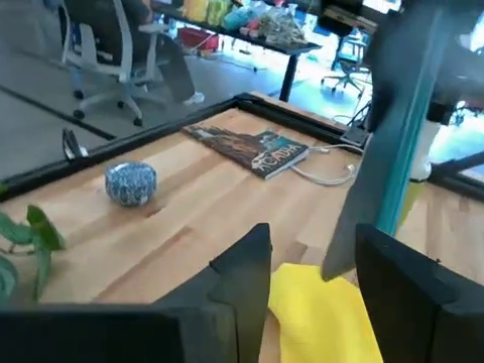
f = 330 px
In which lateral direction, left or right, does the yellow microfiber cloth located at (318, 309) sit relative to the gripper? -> right
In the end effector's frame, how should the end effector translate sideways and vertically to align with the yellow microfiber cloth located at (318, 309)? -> right 2.4 cm / down 19.4 cm
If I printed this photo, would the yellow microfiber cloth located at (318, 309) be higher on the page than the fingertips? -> no
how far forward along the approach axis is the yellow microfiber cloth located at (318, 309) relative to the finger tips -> 19.4 cm
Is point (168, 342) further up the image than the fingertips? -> no
